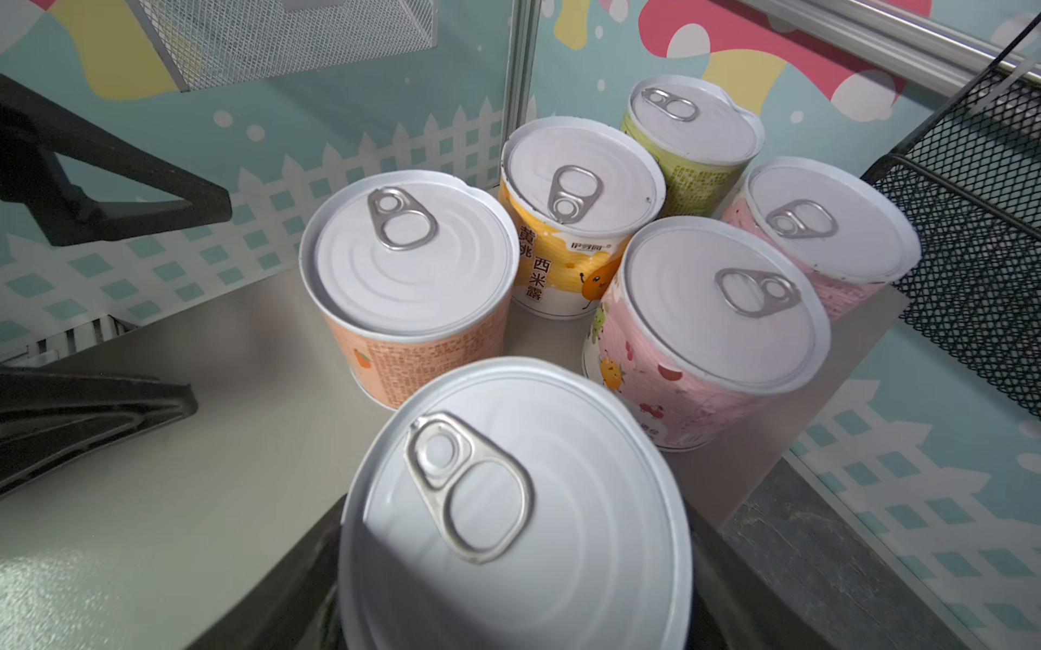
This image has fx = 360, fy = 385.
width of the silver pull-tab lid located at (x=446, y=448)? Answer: Probably around 22 mm.
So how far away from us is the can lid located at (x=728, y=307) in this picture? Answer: I'd estimate 133 mm.
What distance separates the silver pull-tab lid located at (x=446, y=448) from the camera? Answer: Roughly 85 mm.
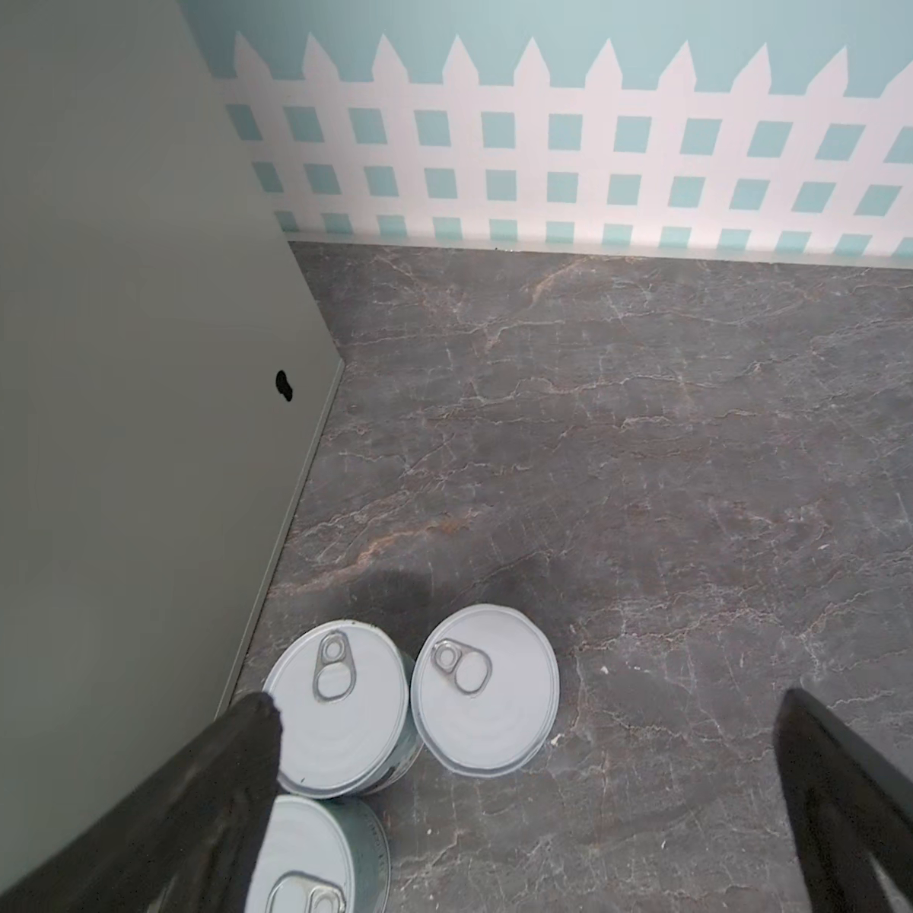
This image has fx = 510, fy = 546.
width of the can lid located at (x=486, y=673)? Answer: Probably around 74 mm.
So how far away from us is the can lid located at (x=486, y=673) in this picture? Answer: I'd estimate 264 mm.
